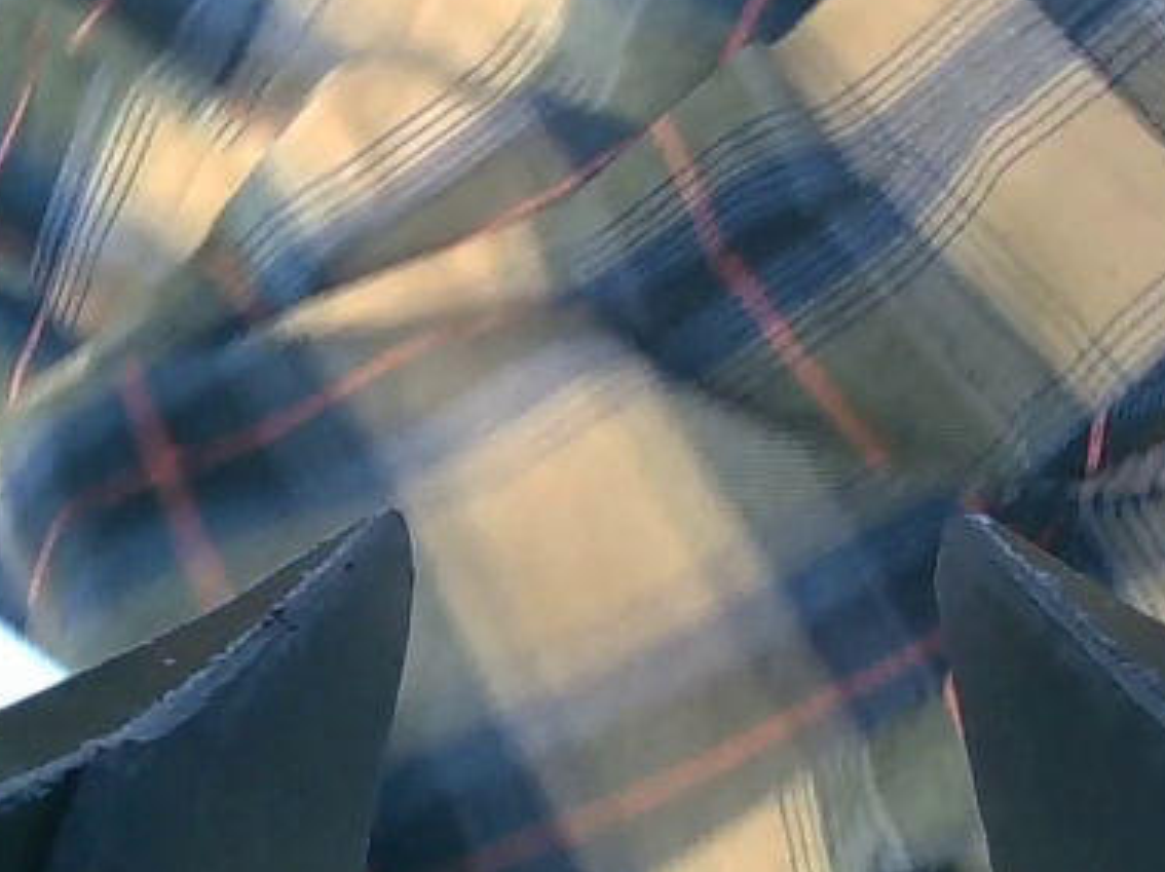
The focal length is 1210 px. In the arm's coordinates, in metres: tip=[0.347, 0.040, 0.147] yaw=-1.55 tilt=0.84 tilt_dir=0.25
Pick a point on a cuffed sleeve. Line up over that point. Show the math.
Cuffed sleeve: at (1132, 118)
Where the gripper would land: (808, 421)
Gap right in the picture ~ 0.064 m
Gap up in the picture ~ 0.061 m
Picture right, in the arm's axes = (cos(yaw), sin(yaw)) = (cos(-1.55), sin(-1.55)) = (0.021, -1.000)
Picture up, in the arm's axes = (-sin(yaw), cos(yaw)) = (1.000, 0.021)
Move = gap right * picture right + gap up * picture up = 0.064 * (0.021, -1.000) + 0.061 * (1.000, 0.021) = (0.062, -0.063) m
Goal = tip + move = (0.347, 0.040) + (0.062, -0.063) = (0.409, -0.023) m
Distance to move = sqrt(0.062**2 + (-0.063)**2) = 0.088 m
Already lined up (within 0.02 m)? 0.088 >= 0.02, so no
